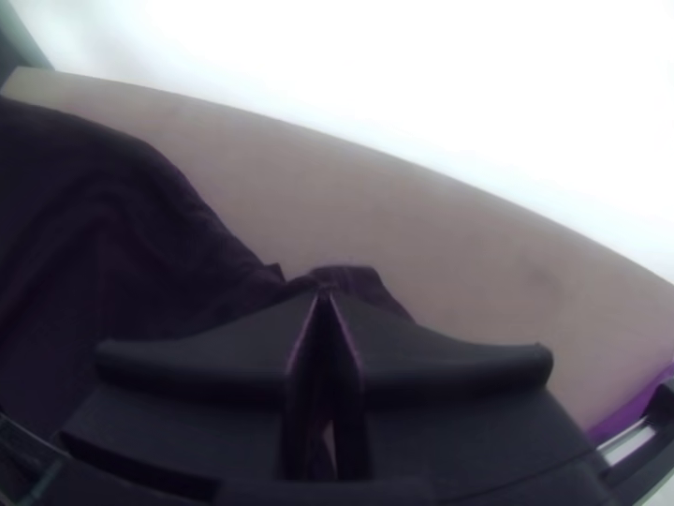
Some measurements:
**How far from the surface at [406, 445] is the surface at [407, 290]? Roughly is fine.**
136 mm.

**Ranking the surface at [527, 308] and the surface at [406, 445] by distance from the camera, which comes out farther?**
The surface at [527, 308].

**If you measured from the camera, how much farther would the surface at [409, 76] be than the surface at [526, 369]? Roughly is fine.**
165 mm.

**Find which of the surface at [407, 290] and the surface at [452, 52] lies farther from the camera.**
The surface at [452, 52].

